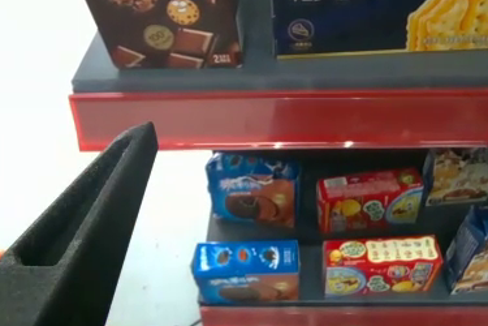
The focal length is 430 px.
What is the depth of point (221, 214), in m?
0.656
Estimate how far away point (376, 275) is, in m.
0.544
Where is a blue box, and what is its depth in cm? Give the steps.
Location: (254, 181)
Edges: (208, 184), (297, 194)
Apparent size = sqrt((297 - 208)^2 + (194 - 184)^2) = 90 px
Physical size: about 13.0 cm
Depth = focal length * physical size / apparent size = 430 * 13.0 / 90 = 62.1 cm
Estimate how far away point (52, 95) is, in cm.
162.9
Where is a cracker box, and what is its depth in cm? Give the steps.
Location: (372, 265)
Edges: (324, 269), (441, 262)
Apparent size = sqrt((441 - 324)^2 + (269 - 262)^2) = 117 px
Physical size: about 14.6 cm
Depth = focal length * physical size / apparent size = 430 * 14.6 / 117 = 53.7 cm
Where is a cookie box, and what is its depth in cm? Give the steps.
Location: (245, 271)
Edges: (193, 274), (298, 271)
Apparent size = sqrt((298 - 193)^2 + (274 - 271)^2) = 105 px
Physical size: about 13.0 cm
Depth = focal length * physical size / apparent size = 430 * 13.0 / 105 = 53.2 cm
